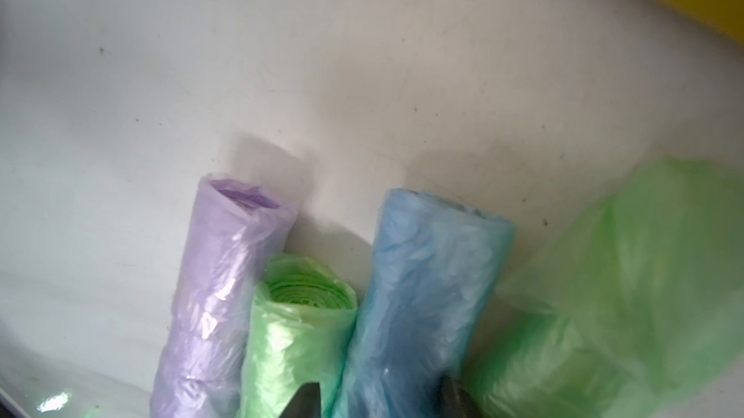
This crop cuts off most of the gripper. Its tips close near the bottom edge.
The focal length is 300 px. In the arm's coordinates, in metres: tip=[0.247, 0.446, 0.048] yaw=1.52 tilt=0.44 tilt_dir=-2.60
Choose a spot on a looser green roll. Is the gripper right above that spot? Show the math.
Looser green roll: pixel (289, 331)
Going straight down, the gripper lands at: (381, 399)
Error right in the image ~ -0.031 m
Error up in the image ~ 0.017 m
Image right, in the arm's axes = (cos(yaw), sin(yaw)) = (cos(1.52), sin(1.52)) = (0.051, 0.999)
Image up, in the arm's axes = (-sin(yaw), cos(yaw)) = (-0.999, 0.051)
Move = error right * image right + error up * image up = -0.031 * (0.051, 0.999) + 0.017 * (-0.999, 0.051) = (-0.019, -0.030) m
Target = tip + move = (0.247, 0.446) + (-0.019, -0.030) = (0.228, 0.416) m
Length of the move = sqrt((-0.019)**2 + (-0.030)**2) = 0.036 m
Lined up (within 0.02 m)? 0.036 >= 0.02, so no
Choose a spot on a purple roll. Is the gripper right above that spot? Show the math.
Purple roll: pixel (242, 223)
Going straight down, the gripper lands at: (381, 399)
Error right in the image ~ -0.050 m
Error up in the image ~ 0.051 m
Image right, in the arm's axes = (cos(yaw), sin(yaw)) = (cos(1.52), sin(1.52)) = (0.051, 0.999)
Image up, in the arm's axes = (-sin(yaw), cos(yaw)) = (-0.999, 0.051)
Move = error right * image right + error up * image up = -0.050 * (0.051, 0.999) + 0.051 * (-0.999, 0.051) = (-0.053, -0.047) m
Target = tip + move = (0.247, 0.446) + (-0.053, -0.047) = (0.194, 0.399) m
Length of the move = sqrt((-0.053)**2 + (-0.047)**2) = 0.071 m
Lined up (within 0.02 m)? 0.071 >= 0.02, so no
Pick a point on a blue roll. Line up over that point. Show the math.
Blue roll: pixel (442, 245)
Going straight down, the gripper lands at: (381, 399)
Error right in the image ~ 0.018 m
Error up in the image ~ 0.047 m
Image right, in the arm's axes = (cos(yaw), sin(yaw)) = (cos(1.52), sin(1.52)) = (0.051, 0.999)
Image up, in the arm's axes = (-sin(yaw), cos(yaw)) = (-0.999, 0.051)
Move = error right * image right + error up * image up = 0.018 * (0.051, 0.999) + 0.047 * (-0.999, 0.051) = (-0.046, 0.020) m
Target = tip + move = (0.247, 0.446) + (-0.046, 0.020) = (0.201, 0.466) m
Length of the move = sqrt((-0.046)**2 + 0.020**2) = 0.050 m
Lined up to begin with (within 0.02 m)? 0.050 >= 0.02, so no
